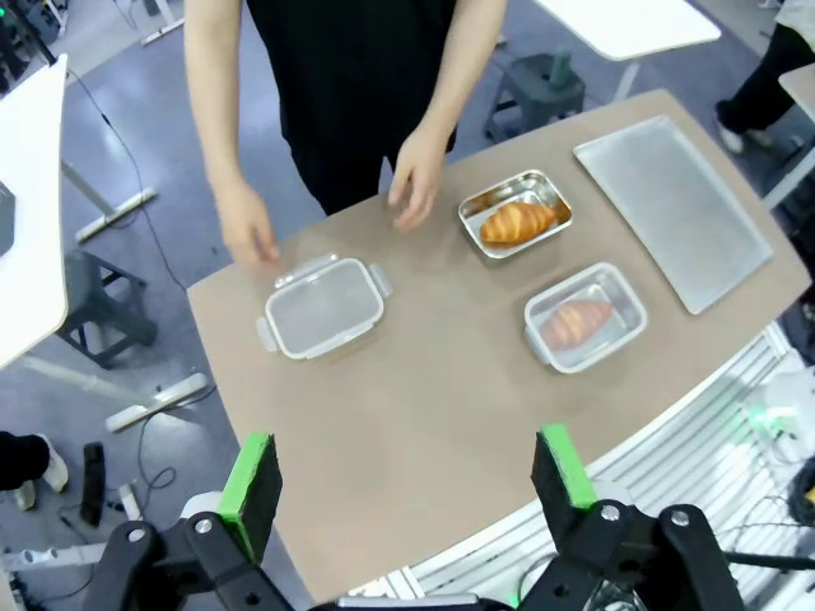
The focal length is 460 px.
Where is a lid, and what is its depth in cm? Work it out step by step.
Position in the image: (321, 307)
Endpoints: (269, 333), (381, 274)
Size in the image = sqrt((381 - 269)^2 + (333 - 274)^2) = 127 px
Physical size ≈ 21.6 cm
Distance = focal length * physical size / size in the image = 460 * 21.6 / 127 = 78.2 cm
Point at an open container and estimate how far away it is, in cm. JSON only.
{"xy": [516, 214], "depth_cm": 76.7}
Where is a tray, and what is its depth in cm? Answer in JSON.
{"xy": [674, 205], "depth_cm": 82.3}
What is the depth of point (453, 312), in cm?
76.2
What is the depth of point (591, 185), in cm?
84.4
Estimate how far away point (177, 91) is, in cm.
217.2
